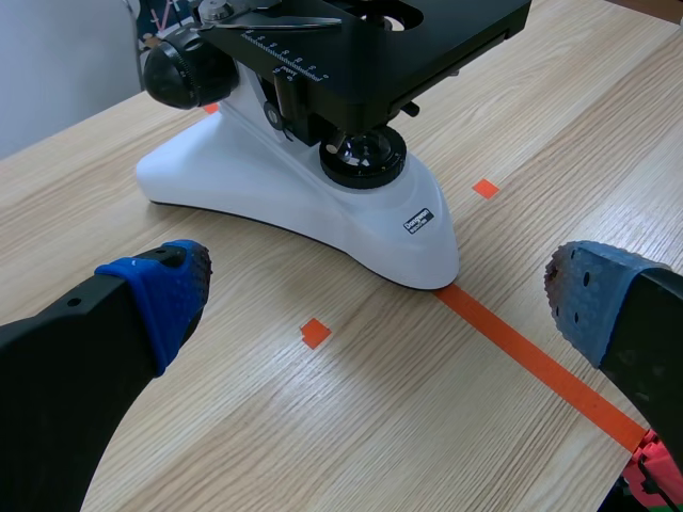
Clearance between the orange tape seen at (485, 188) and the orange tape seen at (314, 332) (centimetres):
19.5
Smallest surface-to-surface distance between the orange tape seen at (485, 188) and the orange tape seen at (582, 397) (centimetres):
10.7
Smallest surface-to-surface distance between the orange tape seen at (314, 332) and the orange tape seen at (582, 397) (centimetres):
8.9
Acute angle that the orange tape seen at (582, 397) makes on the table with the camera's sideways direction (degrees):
47
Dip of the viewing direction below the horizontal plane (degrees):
55
